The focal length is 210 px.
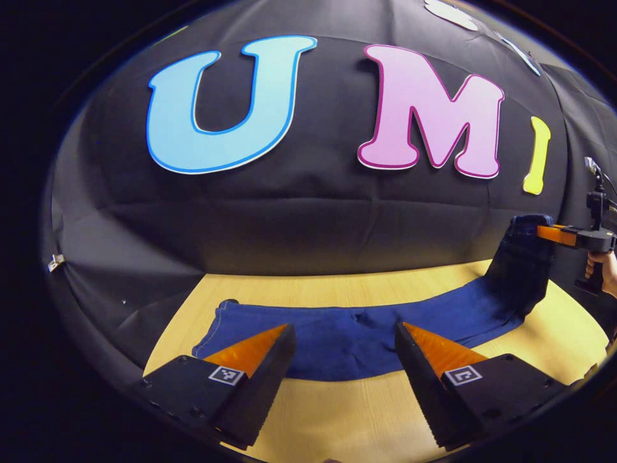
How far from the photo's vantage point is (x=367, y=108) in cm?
28.1

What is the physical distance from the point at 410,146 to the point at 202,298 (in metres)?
0.648

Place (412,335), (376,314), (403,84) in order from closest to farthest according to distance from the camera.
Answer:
(412,335) → (403,84) → (376,314)

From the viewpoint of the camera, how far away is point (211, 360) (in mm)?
88

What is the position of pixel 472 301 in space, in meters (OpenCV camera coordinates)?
(0.394, 0.202, 0.360)

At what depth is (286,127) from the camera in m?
0.299

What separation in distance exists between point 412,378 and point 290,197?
359 mm

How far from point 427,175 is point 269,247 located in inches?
15.19

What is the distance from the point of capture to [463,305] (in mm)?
357

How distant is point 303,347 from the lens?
34.0 centimetres

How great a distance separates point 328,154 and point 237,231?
26.7cm

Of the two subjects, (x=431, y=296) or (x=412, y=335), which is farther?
(x=431, y=296)

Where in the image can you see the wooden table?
(348, 418)

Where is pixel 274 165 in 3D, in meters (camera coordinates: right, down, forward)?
(-0.063, -0.130, 0.343)

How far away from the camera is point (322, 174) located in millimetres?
353

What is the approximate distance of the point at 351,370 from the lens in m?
0.279

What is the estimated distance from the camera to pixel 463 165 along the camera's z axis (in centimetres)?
30.9

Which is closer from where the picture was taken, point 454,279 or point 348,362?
point 348,362
